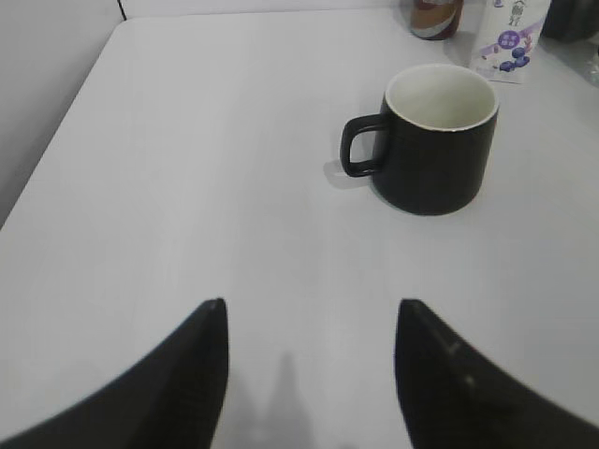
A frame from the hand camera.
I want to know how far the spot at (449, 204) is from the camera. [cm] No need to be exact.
about 35 cm

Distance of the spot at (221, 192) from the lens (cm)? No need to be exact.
about 39 cm

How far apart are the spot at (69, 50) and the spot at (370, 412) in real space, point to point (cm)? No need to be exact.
about 47 cm

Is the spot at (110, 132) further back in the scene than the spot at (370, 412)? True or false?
true

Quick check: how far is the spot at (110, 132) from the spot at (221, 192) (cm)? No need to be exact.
about 14 cm

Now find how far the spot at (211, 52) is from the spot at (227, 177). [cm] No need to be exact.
about 21 cm

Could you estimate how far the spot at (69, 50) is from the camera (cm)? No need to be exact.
about 50 cm

